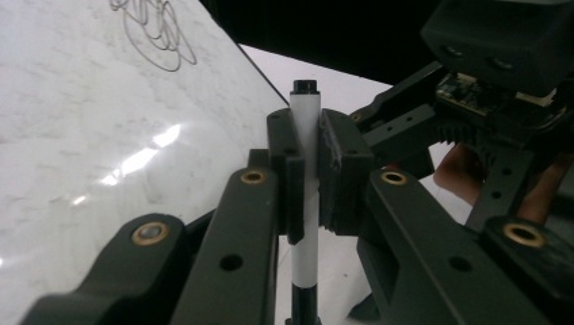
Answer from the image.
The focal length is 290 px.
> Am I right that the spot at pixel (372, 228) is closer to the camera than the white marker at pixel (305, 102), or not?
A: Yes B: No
A
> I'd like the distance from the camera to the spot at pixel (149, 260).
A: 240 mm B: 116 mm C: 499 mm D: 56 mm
D
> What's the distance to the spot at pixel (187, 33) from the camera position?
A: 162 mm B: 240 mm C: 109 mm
B
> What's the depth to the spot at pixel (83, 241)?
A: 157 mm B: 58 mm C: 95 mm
A
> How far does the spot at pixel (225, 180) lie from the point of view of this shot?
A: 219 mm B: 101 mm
A
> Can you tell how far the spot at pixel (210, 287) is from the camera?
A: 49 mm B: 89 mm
A
